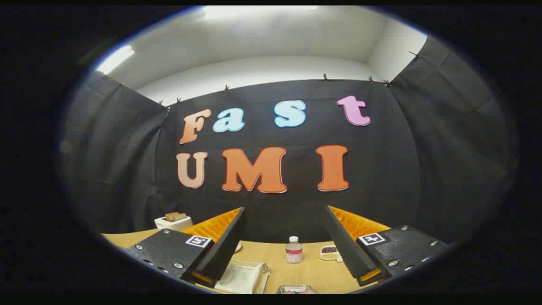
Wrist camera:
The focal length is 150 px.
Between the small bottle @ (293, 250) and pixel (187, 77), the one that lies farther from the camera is pixel (187, 77).
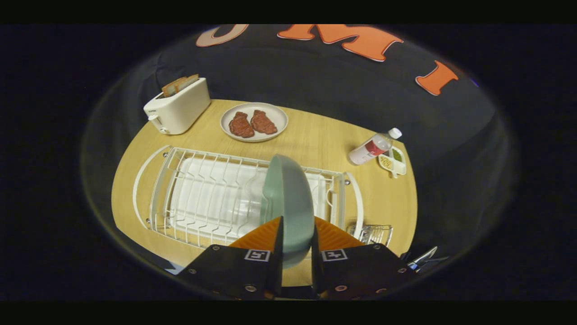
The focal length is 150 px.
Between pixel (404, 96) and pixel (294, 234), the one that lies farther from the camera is pixel (404, 96).
